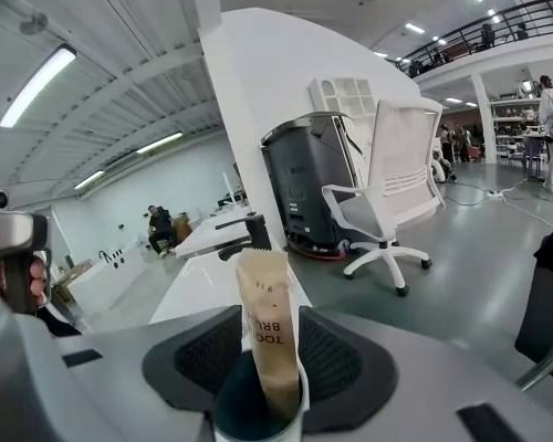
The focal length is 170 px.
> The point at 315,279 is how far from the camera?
105.1 cm
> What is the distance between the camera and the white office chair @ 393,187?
61.0 cm
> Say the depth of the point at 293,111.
210.0 cm
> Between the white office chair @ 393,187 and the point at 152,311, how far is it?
240.9 cm
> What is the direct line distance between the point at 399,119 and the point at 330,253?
92.7 cm
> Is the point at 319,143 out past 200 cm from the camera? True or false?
false
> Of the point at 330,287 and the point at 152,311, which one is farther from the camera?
the point at 152,311
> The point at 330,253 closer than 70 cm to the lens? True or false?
false
